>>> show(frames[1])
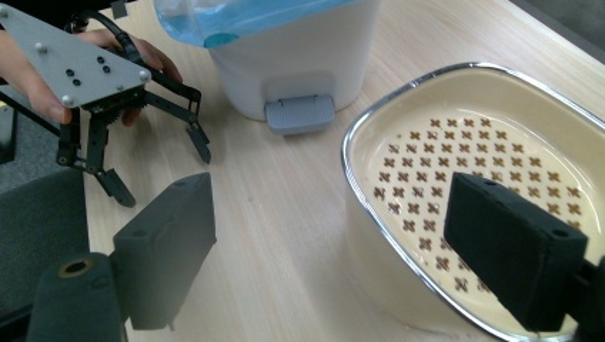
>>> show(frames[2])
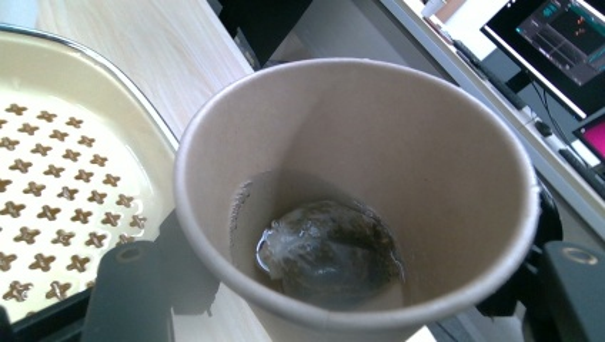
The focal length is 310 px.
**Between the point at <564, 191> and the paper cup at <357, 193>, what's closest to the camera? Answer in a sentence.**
Of the point at <564, 191> and the paper cup at <357, 193>, nearest the camera position is the paper cup at <357, 193>.

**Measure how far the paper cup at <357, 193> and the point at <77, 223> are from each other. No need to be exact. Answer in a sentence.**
The point at <77, 223> lies at a distance from the paper cup at <357, 193> of about 119 mm.

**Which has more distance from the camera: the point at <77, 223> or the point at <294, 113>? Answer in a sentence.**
Out of the point at <294, 113> and the point at <77, 223>, the one further from the camera is the point at <77, 223>.

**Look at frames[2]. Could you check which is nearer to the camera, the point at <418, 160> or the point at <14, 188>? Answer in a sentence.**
Comparing the point at <418, 160> with the point at <14, 188>, the nearer to the camera is the point at <418, 160>.

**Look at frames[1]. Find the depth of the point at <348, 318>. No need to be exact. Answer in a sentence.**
In camera coordinates, the point at <348, 318> has a depth of 244 mm.

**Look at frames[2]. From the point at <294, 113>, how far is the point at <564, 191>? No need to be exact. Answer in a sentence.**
Measured point to point, the point at <294, 113> and the point at <564, 191> are 1305 mm apart.

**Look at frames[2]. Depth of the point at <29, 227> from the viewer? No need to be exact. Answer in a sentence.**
Along the camera's viewing axis, the point at <29, 227> is 120 mm out.

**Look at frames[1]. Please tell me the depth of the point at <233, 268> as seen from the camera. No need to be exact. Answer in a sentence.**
The camera sees the point at <233, 268> at a depth of 267 mm.

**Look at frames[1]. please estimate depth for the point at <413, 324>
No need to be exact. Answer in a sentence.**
The z-distance from the camera to the point at <413, 324> is 230 mm.

